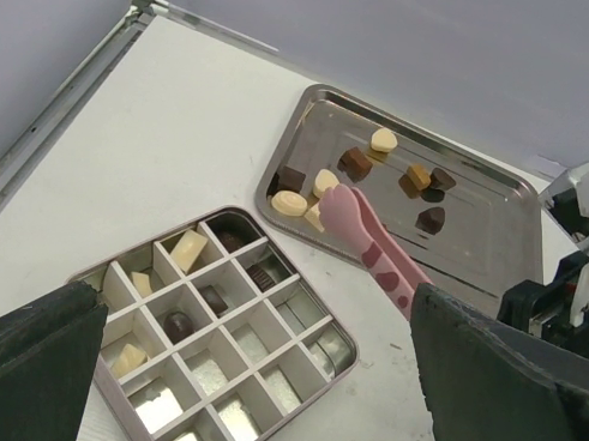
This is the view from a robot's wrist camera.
1. Which of the point at column 61, row 7 and the point at column 224, row 54 is the camera farther from?
It's the point at column 224, row 54.
2. Depth-wise, which is further back, the point at column 20, row 86 or the point at column 527, row 153?
The point at column 527, row 153 is deeper.
3. the camera and the point at column 532, row 103 less than 50 centimetres apart?
no
4. Measured from the camera, is the point at column 210, row 261 farther than the point at column 326, row 92?
no
5. How far is the point at column 527, row 153 located from the point at column 326, row 92?
Best guess: 31.7 centimetres.
